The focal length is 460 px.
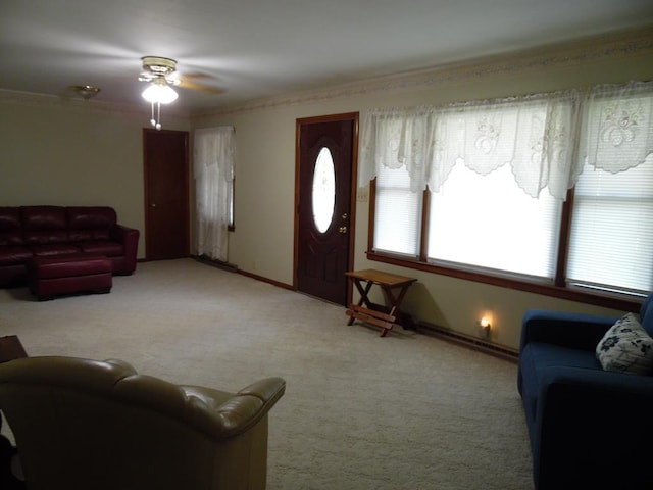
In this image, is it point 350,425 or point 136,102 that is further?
point 136,102

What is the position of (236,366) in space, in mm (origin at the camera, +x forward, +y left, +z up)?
(3414, 675, -911)

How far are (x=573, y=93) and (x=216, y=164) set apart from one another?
5.01 m

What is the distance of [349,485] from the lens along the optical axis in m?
2.12

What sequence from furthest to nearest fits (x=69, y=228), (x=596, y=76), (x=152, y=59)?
1. (x=69, y=228)
2. (x=152, y=59)
3. (x=596, y=76)

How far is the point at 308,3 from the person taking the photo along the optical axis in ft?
8.58

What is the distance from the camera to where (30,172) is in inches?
246

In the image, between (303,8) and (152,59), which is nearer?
(303,8)

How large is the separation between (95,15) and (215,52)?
0.99 m

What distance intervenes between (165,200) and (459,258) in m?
5.18

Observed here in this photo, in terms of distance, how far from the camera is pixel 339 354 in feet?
12.2

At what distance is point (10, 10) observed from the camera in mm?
2846

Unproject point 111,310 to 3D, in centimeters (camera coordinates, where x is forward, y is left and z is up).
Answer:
(473, 222, -68)

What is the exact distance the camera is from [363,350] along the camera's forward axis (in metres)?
3.82

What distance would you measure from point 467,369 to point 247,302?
2.61 m

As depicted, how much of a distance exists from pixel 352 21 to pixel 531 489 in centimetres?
278

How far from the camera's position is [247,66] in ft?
13.7

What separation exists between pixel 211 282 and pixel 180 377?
296 centimetres

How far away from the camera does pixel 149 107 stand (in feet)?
23.1

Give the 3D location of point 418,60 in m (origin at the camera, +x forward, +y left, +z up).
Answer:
(3.81, -0.77, 1.54)

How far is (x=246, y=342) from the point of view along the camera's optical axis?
3.93 m

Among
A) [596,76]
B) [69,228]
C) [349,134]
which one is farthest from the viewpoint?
[69,228]

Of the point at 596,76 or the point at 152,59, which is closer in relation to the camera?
the point at 596,76
